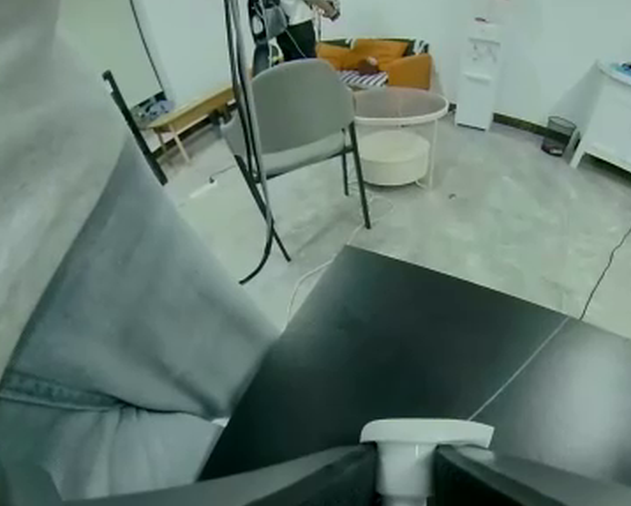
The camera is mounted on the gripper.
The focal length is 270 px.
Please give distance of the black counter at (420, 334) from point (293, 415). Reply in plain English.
I'd say 3.6 in.
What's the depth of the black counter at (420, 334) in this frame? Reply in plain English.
Its depth is about 5.8 in.
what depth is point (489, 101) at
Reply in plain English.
That's 72.2 in.
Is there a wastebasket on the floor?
Yes, a dark wastebasket stands near the wall on the right.
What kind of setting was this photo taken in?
It was taken indoors, in a room with white walls and a pale grey floor.
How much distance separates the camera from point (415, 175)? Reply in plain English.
The depth is 57.8 in.
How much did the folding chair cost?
The photo can't show what the chair cost.
